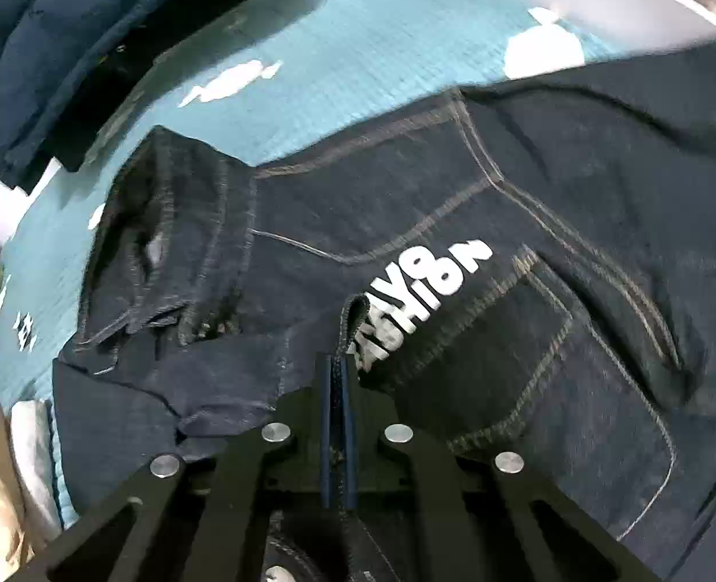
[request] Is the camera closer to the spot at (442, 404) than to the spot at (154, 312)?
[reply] Yes
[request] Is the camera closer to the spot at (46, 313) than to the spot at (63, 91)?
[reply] No
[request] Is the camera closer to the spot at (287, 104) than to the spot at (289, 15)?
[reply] Yes
